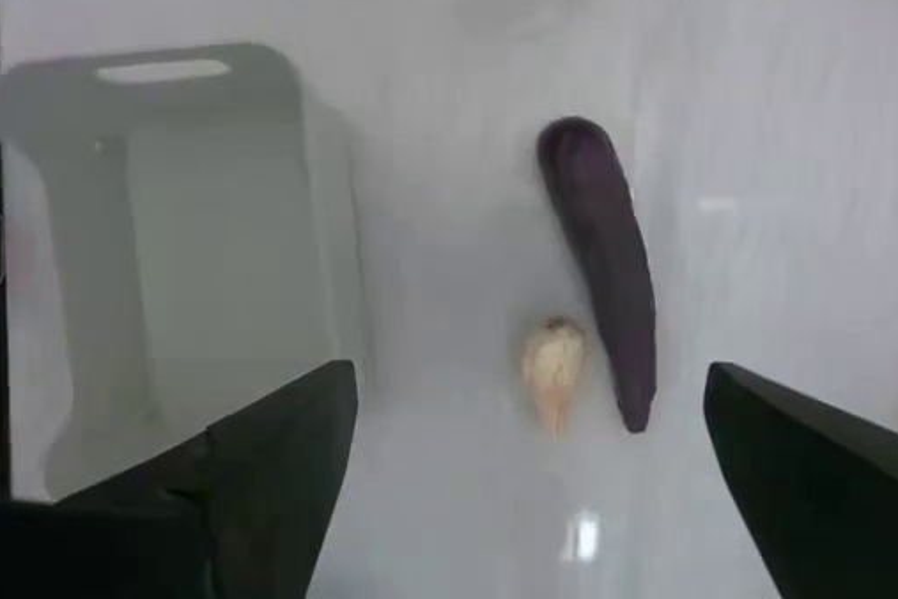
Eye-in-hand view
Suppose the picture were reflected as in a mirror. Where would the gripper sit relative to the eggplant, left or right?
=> right
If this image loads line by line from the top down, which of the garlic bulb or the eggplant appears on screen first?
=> the eggplant
